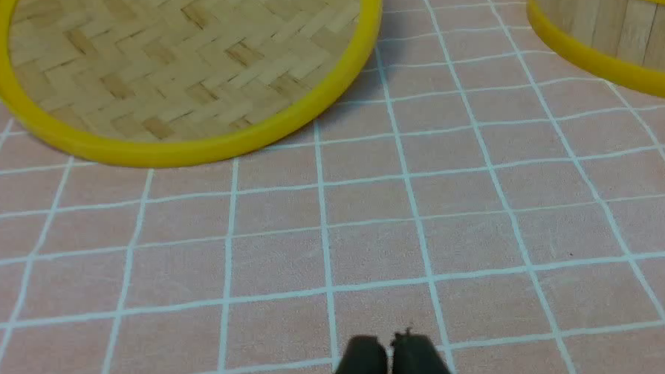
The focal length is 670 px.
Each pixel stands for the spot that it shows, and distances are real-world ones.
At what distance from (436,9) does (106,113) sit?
10.21 inches

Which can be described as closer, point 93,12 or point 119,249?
point 119,249

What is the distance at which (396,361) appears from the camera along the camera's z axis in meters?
0.103

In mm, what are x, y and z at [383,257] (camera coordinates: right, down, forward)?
(25, 35, 327)

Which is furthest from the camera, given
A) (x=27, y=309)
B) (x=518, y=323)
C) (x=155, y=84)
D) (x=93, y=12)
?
(x=93, y=12)

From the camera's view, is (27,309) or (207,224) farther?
(207,224)

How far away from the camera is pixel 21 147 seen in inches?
16.51

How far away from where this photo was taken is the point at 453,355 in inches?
11.03

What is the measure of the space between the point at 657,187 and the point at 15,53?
40.0 cm

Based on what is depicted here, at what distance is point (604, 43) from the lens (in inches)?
16.68

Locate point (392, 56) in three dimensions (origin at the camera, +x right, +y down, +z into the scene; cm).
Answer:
(4.3, -9.2, 47.6)

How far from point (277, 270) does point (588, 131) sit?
8.03 inches

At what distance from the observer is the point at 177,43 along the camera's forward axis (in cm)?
47.1

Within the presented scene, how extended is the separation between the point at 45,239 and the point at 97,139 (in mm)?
74

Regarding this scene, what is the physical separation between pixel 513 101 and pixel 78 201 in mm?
265

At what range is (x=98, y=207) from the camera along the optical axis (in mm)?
371

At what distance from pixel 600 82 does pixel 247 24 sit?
0.242 m

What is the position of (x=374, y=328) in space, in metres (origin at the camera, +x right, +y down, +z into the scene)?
(0.019, 0.063, 0.294)

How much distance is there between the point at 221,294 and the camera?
317 millimetres

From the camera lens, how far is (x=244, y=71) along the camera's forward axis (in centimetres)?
44.9

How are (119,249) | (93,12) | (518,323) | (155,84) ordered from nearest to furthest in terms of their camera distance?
(518,323)
(119,249)
(155,84)
(93,12)

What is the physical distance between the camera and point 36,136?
428 mm

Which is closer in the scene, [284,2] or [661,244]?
[661,244]
